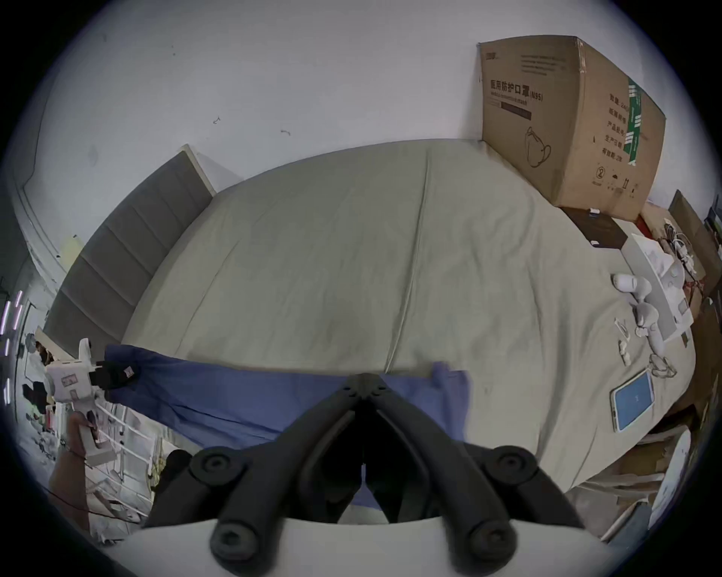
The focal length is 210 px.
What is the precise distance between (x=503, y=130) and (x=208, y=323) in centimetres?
114.5

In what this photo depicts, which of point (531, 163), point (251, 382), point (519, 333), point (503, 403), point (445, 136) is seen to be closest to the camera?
point (503, 403)

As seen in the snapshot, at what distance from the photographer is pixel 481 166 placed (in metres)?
0.572

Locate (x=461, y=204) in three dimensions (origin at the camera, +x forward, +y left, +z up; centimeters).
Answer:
(45.1, -24.0, 20.1)

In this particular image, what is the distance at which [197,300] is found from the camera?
447 mm

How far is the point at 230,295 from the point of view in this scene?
42.5cm

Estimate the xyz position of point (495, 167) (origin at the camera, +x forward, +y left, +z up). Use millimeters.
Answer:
(562, -461, 417)

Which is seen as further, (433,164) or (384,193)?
(433,164)

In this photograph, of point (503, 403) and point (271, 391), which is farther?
point (271, 391)

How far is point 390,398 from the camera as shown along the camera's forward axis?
0.270 ft

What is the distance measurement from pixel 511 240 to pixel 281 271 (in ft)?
1.593

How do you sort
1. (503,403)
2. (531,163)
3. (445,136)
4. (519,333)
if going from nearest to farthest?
(503,403) < (519,333) < (531,163) < (445,136)

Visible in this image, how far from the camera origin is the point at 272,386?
279 millimetres

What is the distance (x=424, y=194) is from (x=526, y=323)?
1.277ft

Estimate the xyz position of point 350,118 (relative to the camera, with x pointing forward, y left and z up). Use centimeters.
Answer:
(77.0, 4.6, 77.7)

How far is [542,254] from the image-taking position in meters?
0.325

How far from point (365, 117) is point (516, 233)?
831mm

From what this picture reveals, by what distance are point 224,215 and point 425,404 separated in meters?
0.932

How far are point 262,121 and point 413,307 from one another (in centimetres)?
110.6

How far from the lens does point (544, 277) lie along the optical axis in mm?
295

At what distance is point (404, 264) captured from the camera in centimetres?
37.4

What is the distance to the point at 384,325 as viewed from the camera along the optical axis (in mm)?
313
